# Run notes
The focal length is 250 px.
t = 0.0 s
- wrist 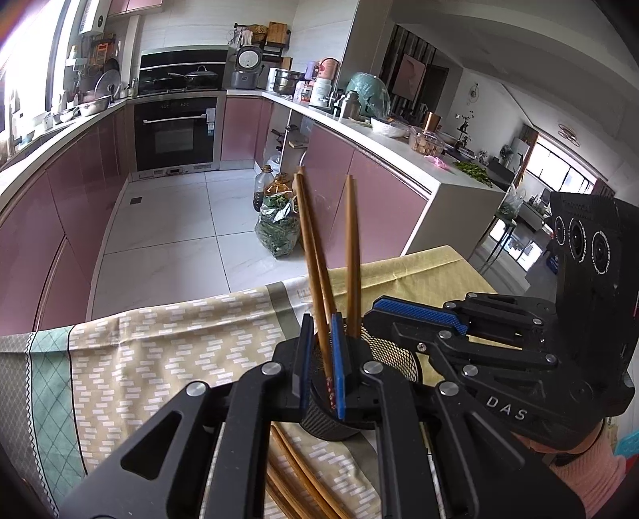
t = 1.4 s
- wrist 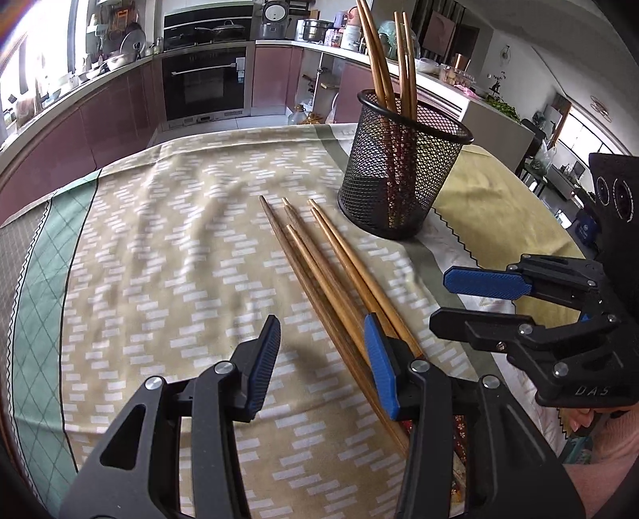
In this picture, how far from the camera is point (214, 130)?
About 1.79 meters.
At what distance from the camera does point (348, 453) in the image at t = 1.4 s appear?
About 0.10 meters.
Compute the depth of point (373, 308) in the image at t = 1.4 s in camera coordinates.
About 0.15 meters.
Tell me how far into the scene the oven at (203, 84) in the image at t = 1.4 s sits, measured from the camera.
About 1.59 meters.
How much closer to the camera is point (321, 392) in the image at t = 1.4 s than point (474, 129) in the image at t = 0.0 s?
3.70 meters.
